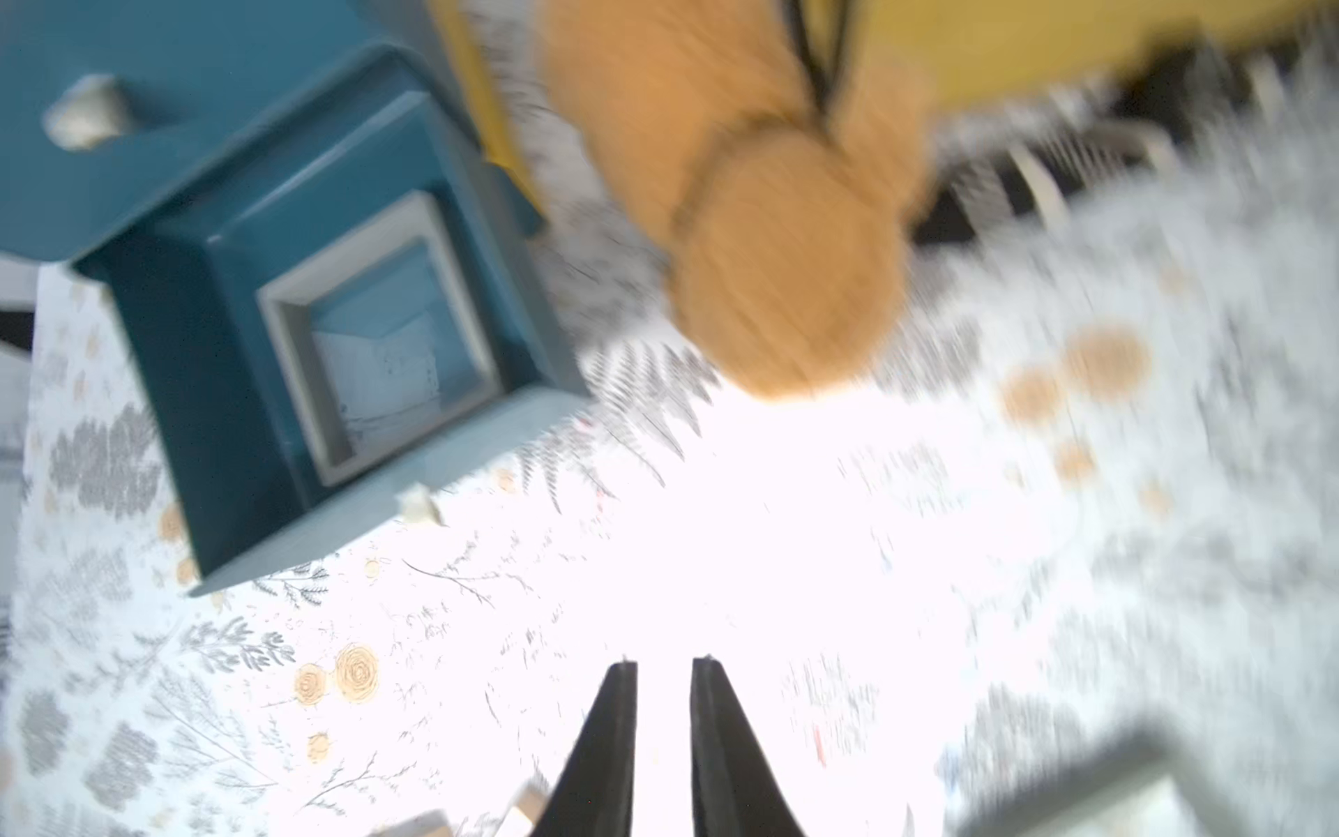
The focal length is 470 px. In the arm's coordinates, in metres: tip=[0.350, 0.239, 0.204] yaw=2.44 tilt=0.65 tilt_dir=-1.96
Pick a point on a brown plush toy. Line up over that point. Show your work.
Brown plush toy: pixel (760, 152)
Going straight down, the gripper lands at: (739, 559)
Error right in the picture ≈ 0.021 m
Error up in the picture ≈ 0.169 m
Picture right, in the arm's axes = (cos(yaw), sin(yaw)) = (cos(2.44), sin(2.44)) = (-0.764, 0.645)
Picture up, in the arm's axes = (-sin(yaw), cos(yaw)) = (-0.645, -0.764)
Move = error right * picture right + error up * picture up = 0.021 * (-0.764, 0.645) + 0.169 * (-0.645, -0.764) = (-0.125, -0.116) m
Goal = tip + move = (0.350, 0.239) + (-0.125, -0.116) = (0.225, 0.123) m
Distance to move = sqrt((-0.125)^2 + (-0.116)^2) = 0.171 m
Lined up to begin with (within 0.02 m)? 0.171 >= 0.02, so no
